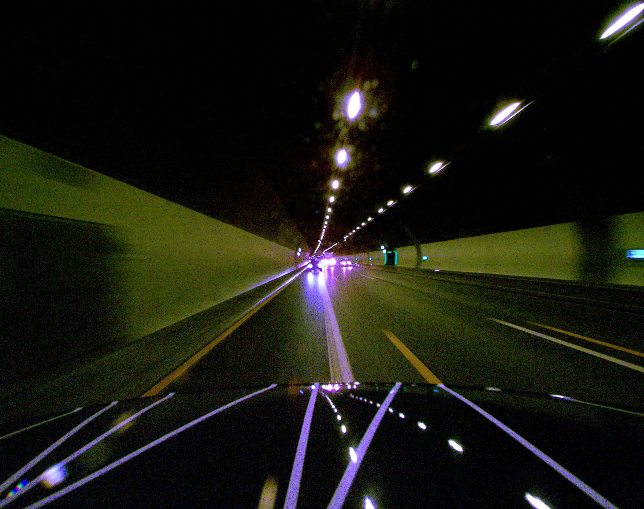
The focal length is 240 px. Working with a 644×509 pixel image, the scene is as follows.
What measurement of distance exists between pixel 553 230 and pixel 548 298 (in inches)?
322

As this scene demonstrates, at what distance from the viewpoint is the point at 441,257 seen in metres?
26.1

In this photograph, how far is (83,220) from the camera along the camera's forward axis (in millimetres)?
3827

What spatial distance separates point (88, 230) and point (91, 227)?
0.24ft

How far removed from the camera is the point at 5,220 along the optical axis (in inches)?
113

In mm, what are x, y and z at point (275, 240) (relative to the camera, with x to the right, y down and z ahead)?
(-3861, -1150, 19755)

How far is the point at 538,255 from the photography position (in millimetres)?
14667

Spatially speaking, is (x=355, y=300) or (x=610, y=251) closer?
(x=355, y=300)

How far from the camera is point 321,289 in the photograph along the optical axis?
12786 mm

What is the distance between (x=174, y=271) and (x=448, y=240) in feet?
80.3

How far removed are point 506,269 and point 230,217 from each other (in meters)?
18.1

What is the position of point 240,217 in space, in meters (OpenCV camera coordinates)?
(-3.61, -1.60, 10.64)

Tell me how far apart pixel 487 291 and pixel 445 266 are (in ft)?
53.1

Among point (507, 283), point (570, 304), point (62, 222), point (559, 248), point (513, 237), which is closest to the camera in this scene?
point (62, 222)

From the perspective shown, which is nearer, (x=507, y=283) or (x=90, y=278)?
(x=90, y=278)

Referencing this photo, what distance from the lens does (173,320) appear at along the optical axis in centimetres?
573

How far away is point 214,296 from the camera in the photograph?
814cm

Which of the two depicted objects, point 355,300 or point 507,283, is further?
point 507,283

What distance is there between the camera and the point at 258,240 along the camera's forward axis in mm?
14610

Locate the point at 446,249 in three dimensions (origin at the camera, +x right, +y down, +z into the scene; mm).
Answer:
(12683, -452, 25047)

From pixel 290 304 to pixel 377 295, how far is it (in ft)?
11.8

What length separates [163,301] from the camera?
5.62 meters

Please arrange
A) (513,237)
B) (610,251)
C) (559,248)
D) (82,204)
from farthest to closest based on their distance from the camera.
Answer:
(513,237) → (559,248) → (610,251) → (82,204)
